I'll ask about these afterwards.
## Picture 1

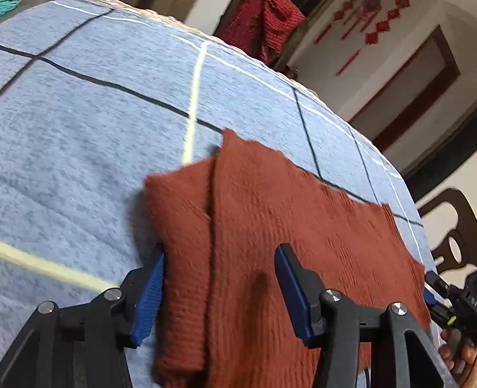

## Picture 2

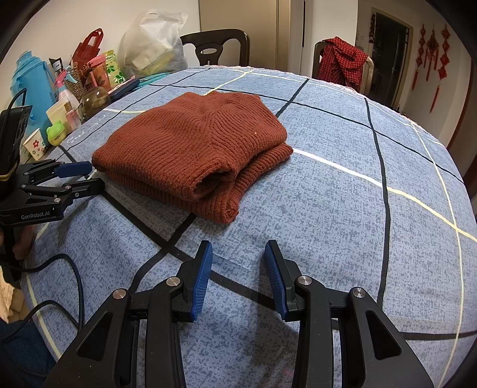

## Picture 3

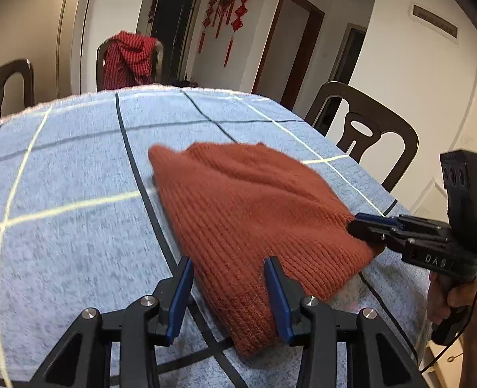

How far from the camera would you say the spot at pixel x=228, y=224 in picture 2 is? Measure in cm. 13.9
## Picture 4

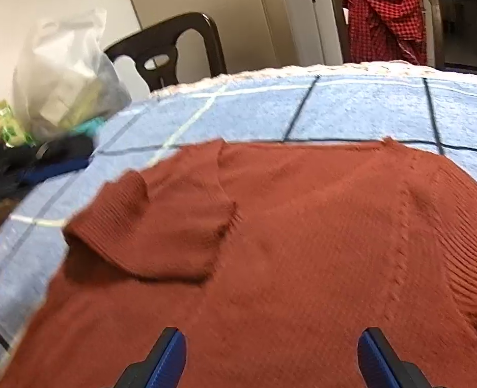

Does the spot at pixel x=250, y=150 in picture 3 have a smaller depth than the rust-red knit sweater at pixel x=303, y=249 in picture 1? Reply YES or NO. NO
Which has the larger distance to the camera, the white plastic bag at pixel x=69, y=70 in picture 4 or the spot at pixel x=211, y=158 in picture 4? white plastic bag at pixel x=69, y=70 in picture 4
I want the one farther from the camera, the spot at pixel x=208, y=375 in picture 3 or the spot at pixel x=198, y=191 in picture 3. spot at pixel x=198, y=191 in picture 3
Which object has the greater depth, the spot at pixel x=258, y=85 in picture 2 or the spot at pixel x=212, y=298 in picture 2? spot at pixel x=258, y=85 in picture 2
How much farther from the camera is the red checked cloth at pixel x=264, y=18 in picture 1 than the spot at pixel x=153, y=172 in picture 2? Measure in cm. 68.6
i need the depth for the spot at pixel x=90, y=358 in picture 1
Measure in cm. 4.5
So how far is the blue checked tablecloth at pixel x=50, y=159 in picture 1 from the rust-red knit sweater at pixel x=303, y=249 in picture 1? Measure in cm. 17.3
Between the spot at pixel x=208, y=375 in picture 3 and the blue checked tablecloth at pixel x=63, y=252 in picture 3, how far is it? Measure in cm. 14.1
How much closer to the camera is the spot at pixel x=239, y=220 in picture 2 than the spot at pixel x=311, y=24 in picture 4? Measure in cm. 104.0
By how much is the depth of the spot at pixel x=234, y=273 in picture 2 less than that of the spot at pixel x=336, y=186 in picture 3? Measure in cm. 19.3
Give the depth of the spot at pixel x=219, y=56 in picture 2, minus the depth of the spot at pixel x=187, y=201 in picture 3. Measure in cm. 51.4
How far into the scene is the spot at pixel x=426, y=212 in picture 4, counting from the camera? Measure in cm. 19.0
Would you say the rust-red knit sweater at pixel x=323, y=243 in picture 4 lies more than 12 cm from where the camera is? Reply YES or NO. YES
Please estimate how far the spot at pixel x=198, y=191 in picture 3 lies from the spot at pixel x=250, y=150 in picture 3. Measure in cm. 10.2
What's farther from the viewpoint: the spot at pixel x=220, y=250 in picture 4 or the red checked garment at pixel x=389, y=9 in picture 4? red checked garment at pixel x=389, y=9 in picture 4
